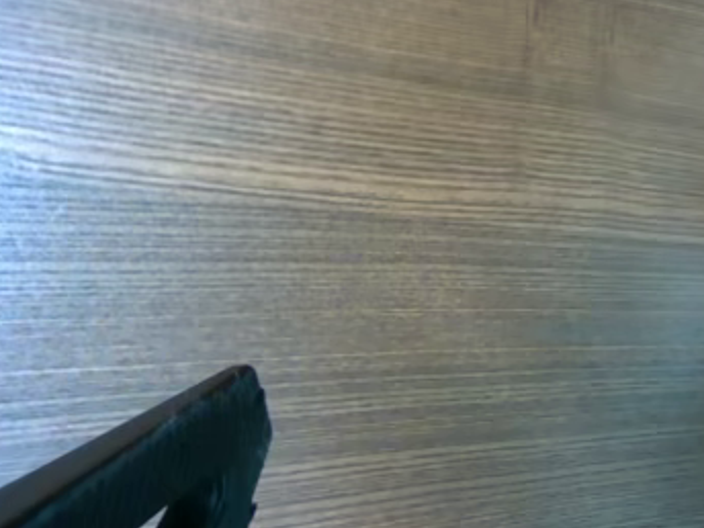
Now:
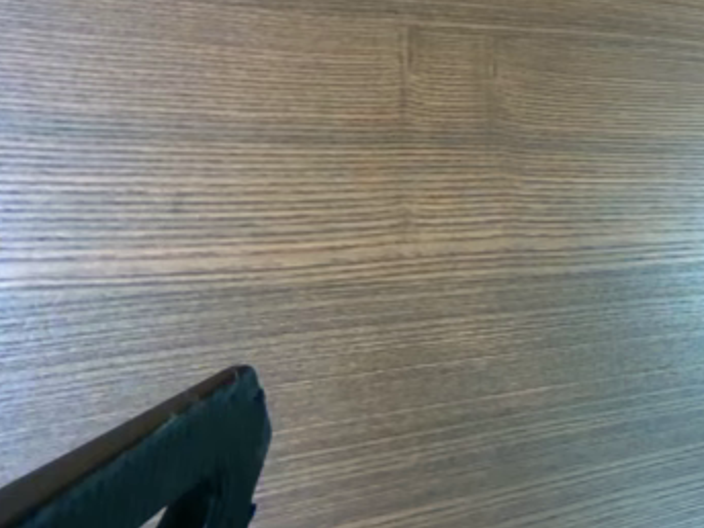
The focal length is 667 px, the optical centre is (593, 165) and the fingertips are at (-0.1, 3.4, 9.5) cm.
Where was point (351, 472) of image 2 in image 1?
[447, 399]
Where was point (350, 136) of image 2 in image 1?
[475, 83]
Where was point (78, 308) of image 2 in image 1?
[224, 211]
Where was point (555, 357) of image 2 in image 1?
[638, 319]
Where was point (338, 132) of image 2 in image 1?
[465, 78]
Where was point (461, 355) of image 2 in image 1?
[555, 304]
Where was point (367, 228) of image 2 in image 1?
[482, 172]
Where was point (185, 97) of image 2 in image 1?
[333, 27]
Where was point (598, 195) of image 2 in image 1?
[693, 170]
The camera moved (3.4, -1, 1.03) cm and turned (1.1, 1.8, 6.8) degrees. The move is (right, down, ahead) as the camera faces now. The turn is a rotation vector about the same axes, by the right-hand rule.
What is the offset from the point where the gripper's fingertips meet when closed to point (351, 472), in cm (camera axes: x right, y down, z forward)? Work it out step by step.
In image 1: (447, 399)
Lens distortion: small
With the camera's turn undone = (447, 399) rotated by (-1.1, -1.8, -6.8) degrees = (454, 432)
Disparity in x = 454 - 351 = 103 px
Pixels from centre = 454 - 593 = -139 px
Depth = (focal length × move right - pixels from centre × move ahead) / disparity = (667 × 3.4 - (-139) × 1.03) / 103 = (2267.8 - (-143.17)) / 103 = 2410.97 / 103 = 23.4 cm
Right of the camera ≈ -8.6 cm
Down from the camera ≈ 10.9 cm
From the fingertips = (right, down, depth) - fingertips = (-8.6, 10.9, 23.4) - (-0.1, 3.4, 9.5) = (-8.5, 7.5, 13.9) cm
Between the fingers? no
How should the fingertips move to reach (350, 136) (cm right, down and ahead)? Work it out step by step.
In image 1: (475, 83)
Lens distortion: small
With the camera's turn undone = (475, 83) rotated by (-1.1, -1.8, -6.8) degrees = (445, 111)
Disparity in x = 445 - 350 = 95 px
Pixels from centre = 445 - 593 = -148 px
Depth = (focal length × move right - pixels from centre × move ahead) / disparity = (667 × 3.4 - (-148) × 1.03) / 95 = (2267.8 - (-152.44)) / 95 = 2420.24 / 95 = 25.5 cm
Right of the camera = (x - centre x) × depth / focal length = (350 - 593) × 25.5 / 667 = -9.3 cm
Down from the camera = (y - centre y) × depth / focal length = (136 - 165) × 25.5 / 667 = -1.1 cm
From the fingertips = (right, down, depth) - fingertips = (-9.3, -1.1, 25.5) - (-0.1, 3.4, 9.5) = (-9.2, -4.5, 16.0) cm
Between the fingers? no
